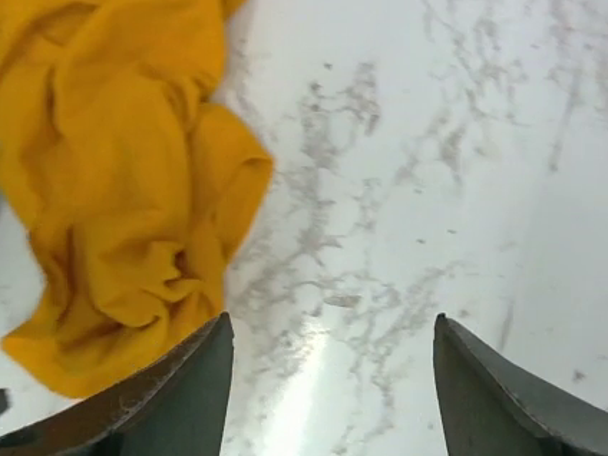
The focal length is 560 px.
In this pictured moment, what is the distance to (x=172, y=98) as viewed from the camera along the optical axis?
421mm

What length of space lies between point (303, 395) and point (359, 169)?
0.171m

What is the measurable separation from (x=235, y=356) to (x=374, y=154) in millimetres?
184

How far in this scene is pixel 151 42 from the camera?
1.478 feet

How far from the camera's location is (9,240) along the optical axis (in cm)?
49.5

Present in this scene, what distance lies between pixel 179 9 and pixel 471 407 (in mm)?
413

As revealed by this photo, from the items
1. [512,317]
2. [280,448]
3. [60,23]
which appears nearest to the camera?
[512,317]

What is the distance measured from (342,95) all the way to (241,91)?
84 mm

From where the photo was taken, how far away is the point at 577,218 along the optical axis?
0.375 metres

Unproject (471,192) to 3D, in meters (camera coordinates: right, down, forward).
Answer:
(0.120, -0.025, 0.398)

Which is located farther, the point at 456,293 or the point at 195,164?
the point at 195,164

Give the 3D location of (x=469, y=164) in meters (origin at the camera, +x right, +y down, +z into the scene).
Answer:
(0.120, -0.046, 0.402)

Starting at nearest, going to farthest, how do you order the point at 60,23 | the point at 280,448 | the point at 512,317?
the point at 512,317
the point at 280,448
the point at 60,23

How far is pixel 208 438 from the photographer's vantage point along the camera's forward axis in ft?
0.398

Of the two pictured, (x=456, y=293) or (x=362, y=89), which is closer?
(x=456, y=293)

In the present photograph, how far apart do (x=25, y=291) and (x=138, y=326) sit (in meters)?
0.186

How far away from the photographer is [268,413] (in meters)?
0.403

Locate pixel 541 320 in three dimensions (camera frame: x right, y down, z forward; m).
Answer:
(0.161, 0.062, 0.367)

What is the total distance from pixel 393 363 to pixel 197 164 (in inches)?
8.04

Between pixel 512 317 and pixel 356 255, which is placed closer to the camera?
pixel 512 317

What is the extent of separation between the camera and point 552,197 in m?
0.382

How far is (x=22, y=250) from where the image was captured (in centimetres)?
48.9

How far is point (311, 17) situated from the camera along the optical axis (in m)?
0.462
